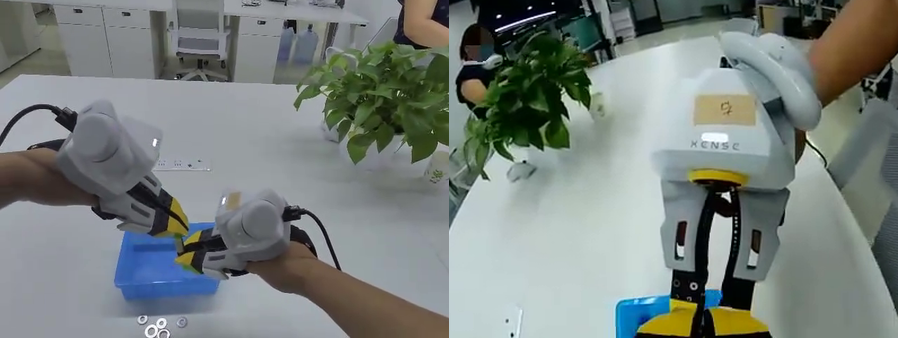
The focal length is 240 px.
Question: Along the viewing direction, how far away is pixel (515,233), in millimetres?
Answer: around 449 mm

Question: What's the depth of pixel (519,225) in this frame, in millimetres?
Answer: around 465 mm

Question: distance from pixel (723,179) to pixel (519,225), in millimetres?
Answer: around 547 mm

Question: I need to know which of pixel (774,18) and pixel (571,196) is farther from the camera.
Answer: pixel (774,18)

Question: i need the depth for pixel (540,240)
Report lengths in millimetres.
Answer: around 411 mm

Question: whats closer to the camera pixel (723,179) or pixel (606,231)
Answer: pixel (723,179)

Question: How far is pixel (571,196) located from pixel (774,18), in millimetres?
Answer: around 5076 mm

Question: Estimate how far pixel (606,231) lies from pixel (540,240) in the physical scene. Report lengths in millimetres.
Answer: around 159 mm

